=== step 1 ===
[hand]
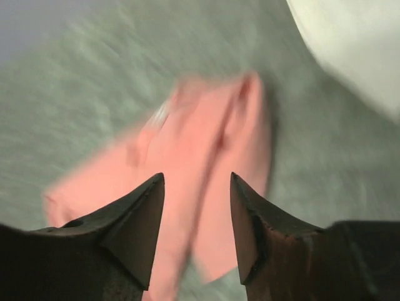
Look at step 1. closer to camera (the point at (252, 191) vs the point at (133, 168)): the point at (252, 191)
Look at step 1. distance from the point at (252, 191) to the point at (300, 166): 211mm
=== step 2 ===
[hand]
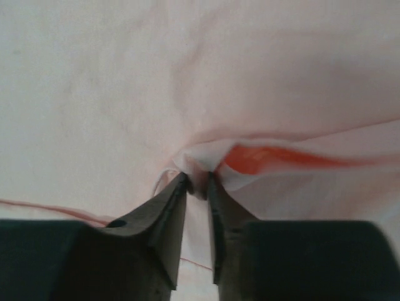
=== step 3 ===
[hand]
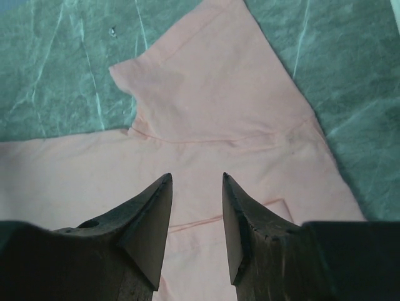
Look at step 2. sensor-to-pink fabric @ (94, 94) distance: 158mm
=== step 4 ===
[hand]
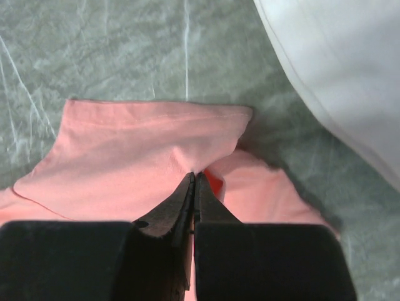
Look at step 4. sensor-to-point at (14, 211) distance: 282mm
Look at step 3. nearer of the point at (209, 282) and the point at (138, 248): the point at (138, 248)
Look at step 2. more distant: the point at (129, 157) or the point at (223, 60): the point at (129, 157)
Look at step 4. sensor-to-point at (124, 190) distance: 239mm
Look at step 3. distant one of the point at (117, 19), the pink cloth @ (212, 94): the point at (117, 19)
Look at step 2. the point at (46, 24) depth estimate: 150mm
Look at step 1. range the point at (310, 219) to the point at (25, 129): 631mm
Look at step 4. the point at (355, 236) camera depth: 208mm
